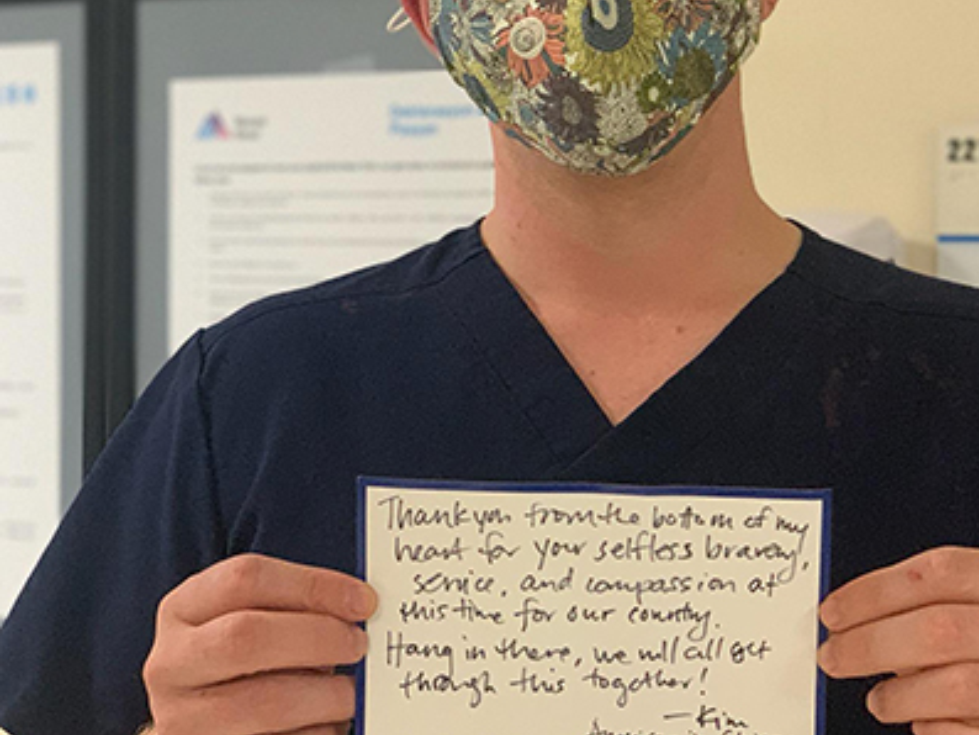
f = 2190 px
Of the handwritten card at (x=593, y=647) and the framed notice on wall at (x=277, y=146), the one with the larger depth is the framed notice on wall.
Looking through the camera, the face mask at (x=602, y=38) is about thirty-six inches away.
Seen from the camera, point (x=457, y=161) lies at a depth of fifty-eight inches.
The distance between the lens and point (x=778, y=168) is fifty-four inches.
Measured in 3D, the distance from the framed notice on wall at (x=277, y=146) to point (x=457, y=161) is six inches.
From the viewpoint of this photo, point (x=760, y=398) is thirty-seven inches away.
The z-distance from the camera to point (x=810, y=524) is thirty-four inches.
